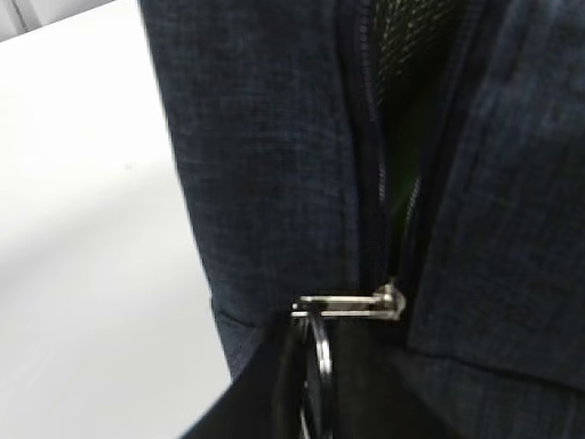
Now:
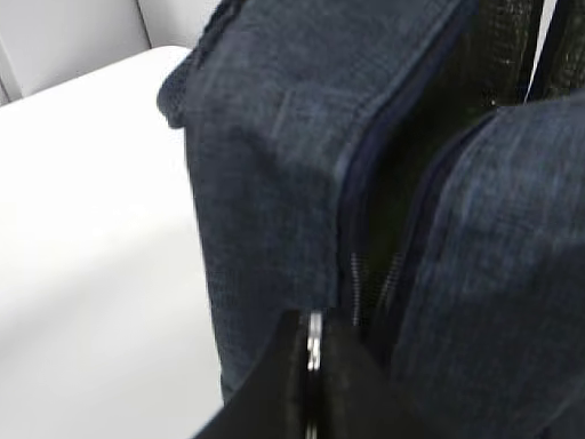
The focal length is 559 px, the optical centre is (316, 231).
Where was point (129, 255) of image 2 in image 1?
[138, 181]
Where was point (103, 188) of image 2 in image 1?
[115, 115]
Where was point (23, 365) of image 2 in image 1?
[17, 290]
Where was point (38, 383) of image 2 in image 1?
[31, 309]
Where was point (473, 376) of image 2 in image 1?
[549, 266]
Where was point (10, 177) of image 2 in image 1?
[21, 105]
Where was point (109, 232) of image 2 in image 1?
[118, 158]
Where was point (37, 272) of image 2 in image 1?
[40, 197]
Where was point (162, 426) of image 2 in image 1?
[161, 358]
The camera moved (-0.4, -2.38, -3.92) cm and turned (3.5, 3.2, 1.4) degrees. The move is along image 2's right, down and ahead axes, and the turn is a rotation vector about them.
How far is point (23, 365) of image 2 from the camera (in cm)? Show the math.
Same point in image 1: (17, 290)
Lens distortion: small
Corrected for the turn = (17, 290) rotated by (-3.5, -3.2, -1.4) degrees = (-25, 335)
Parallax in x = -25 - 23 = -48 px
Pixels from centre = -25 - 316 = -341 px
Depth = (focal length * move right - pixels from centre * move ahead) / parallax = (559 * (-0.4) - (-341) * (-3.92)) / (-48) = (-223.6 - 1336.72) / (-48) = -1560.32 / (-48) = 32.5 cm
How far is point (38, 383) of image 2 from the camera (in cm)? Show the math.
Same point in image 1: (31, 309)
Lens distortion: small
Corrected for the turn = (31, 309) rotated by (-3.5, -3.2, -1.4) degrees = (-10, 355)
Parallax in x = -10 - 38 = -48 px
Pixels from centre = -10 - 316 = -326 px
Depth = (focal length * move right - pixels from centre * move ahead) / parallax = (559 * (-0.4) - (-326) * (-3.92)) / (-48) = (-223.6 - 1277.92) / (-48) = -1501.52 / (-48) = 31.3 cm
